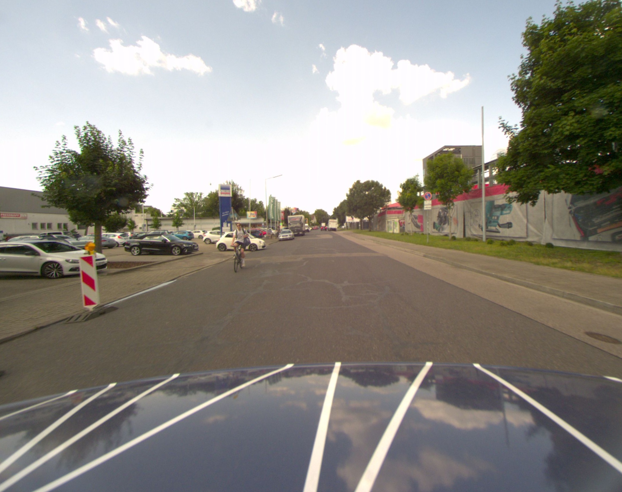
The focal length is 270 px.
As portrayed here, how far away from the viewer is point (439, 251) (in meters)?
16.4

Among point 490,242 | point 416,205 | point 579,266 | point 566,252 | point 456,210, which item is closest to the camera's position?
point 579,266

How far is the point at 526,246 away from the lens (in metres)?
14.5

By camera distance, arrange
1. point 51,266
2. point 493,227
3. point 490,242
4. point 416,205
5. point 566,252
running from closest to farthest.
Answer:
1. point 51,266
2. point 566,252
3. point 490,242
4. point 493,227
5. point 416,205

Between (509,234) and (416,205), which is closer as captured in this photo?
(509,234)

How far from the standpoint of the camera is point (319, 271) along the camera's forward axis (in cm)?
1001

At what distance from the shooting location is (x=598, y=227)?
10.7 metres

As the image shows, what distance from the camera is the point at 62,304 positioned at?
7851mm

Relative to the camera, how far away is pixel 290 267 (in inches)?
457

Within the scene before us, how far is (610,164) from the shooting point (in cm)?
711

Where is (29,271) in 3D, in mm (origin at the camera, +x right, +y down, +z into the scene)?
(-9889, 858, 10841)

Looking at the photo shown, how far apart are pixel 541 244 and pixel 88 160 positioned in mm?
23847

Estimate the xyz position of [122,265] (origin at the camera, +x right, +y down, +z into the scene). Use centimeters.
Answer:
(-939, 93, 1487)

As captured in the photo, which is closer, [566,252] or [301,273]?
[301,273]

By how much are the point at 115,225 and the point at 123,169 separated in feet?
9.29

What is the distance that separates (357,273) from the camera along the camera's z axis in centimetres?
970

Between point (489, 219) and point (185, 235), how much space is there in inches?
1564

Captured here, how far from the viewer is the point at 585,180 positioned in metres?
7.44

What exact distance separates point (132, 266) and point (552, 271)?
17923 mm

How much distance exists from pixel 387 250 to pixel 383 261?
684 centimetres

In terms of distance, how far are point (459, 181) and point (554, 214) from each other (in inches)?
259

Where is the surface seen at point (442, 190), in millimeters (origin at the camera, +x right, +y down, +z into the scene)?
(10008, -4178, 19046)

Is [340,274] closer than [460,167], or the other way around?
[340,274]
